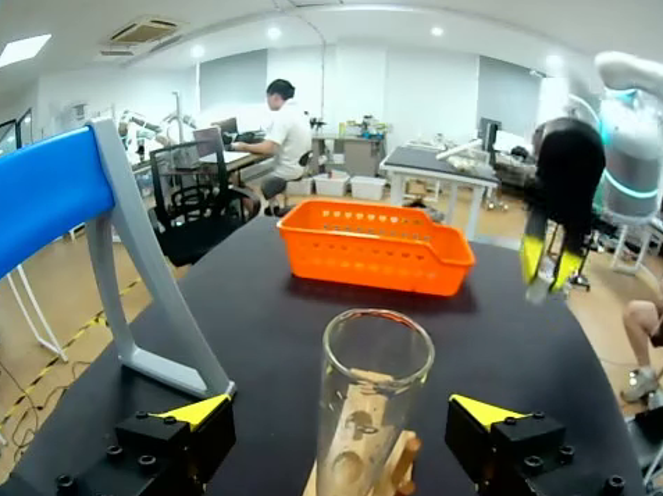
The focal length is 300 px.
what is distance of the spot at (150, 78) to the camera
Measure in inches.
159.5 inches

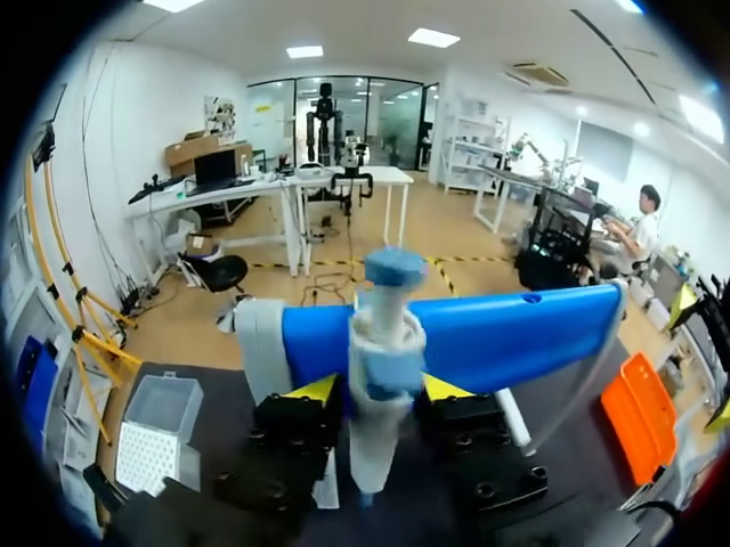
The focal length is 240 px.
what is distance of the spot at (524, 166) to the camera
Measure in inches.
142.9 inches

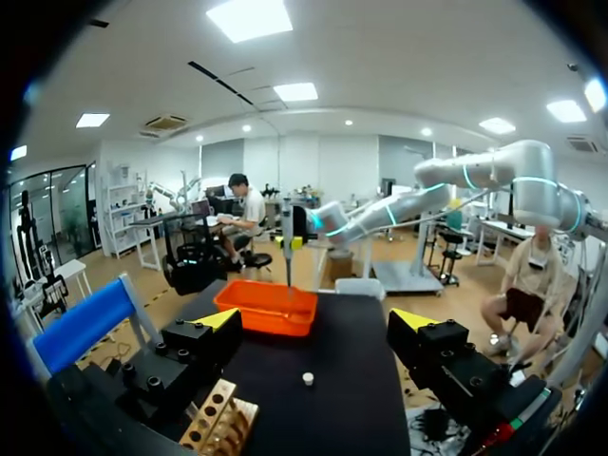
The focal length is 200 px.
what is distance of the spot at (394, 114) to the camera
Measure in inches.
119.0 inches

